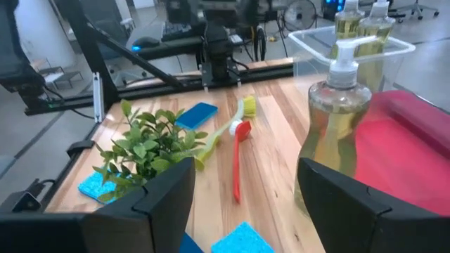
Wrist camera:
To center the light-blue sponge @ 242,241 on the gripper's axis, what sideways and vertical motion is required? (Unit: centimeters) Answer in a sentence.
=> Aligning the claw with the light-blue sponge @ 242,241 in the tool frame takes 1.3 cm to the right and 19.6 cm down.
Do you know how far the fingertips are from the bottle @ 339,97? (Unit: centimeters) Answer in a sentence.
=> The distance separating the bottle @ 339,97 from the fingertips is 17.1 cm.
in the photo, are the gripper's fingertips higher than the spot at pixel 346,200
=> Yes.
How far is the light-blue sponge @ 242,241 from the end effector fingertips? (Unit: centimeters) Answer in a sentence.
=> The light-blue sponge @ 242,241 sits 23.9 cm from the gripper's fingertips.
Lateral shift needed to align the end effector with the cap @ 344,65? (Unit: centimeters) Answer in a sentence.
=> Measured left/right from the fingertips, the cap @ 344,65 sits 10.9 cm to the right.
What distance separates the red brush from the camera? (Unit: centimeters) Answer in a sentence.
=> The range from the camera to the red brush is 50.4 cm.
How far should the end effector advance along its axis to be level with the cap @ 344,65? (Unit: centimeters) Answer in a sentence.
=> The approach depth from the fingertips to the cap @ 344,65 is about 13.8 cm.
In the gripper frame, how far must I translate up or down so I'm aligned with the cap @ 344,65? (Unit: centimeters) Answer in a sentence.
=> In the end effector frame, the vertical misalignment between the approach axis and the cap @ 344,65 is 3.3 cm up.
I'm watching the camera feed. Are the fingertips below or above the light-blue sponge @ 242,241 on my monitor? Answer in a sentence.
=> In the image, the fingertips are above the light-blue sponge @ 242,241.
